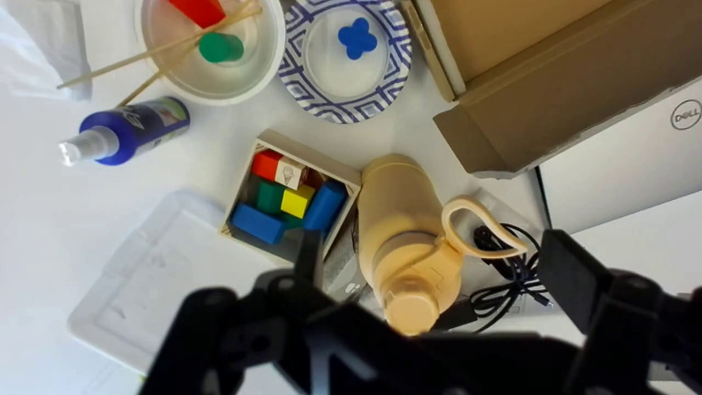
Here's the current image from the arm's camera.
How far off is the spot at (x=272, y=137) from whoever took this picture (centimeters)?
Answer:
49.0
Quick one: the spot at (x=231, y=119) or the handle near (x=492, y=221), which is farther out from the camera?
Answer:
spot at (x=231, y=119)
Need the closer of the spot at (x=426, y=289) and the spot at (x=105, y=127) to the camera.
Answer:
spot at (x=426, y=289)
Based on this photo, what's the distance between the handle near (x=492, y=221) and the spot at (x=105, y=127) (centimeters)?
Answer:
34.0
